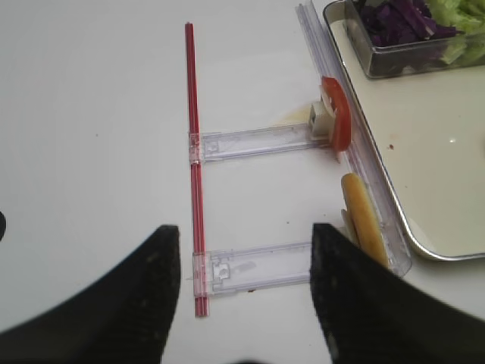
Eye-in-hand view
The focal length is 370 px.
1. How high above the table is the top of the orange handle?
5.9 centimeters
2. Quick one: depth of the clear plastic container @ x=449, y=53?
43.3 centimeters
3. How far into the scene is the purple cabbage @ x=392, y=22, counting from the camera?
45.9 centimeters
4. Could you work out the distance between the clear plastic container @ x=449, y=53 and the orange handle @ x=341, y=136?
19.2 centimeters
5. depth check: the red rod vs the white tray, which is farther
the white tray
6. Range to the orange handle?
35.6 centimeters
